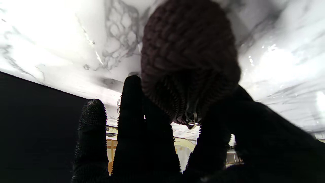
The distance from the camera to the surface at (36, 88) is 13 cm.
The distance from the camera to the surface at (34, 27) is 8 cm.
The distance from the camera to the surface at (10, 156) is 11 cm.
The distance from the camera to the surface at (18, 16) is 7 cm.
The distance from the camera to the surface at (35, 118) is 13 cm.
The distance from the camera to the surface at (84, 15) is 7 cm.
